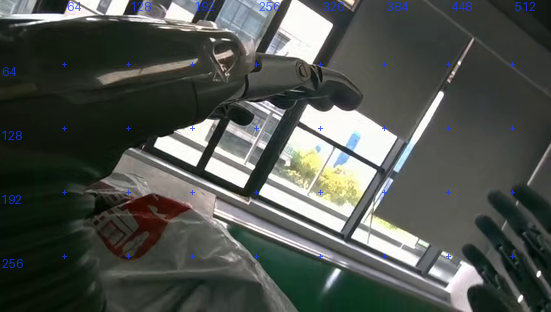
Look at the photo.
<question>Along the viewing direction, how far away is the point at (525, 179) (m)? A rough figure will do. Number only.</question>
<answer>2.5</answer>
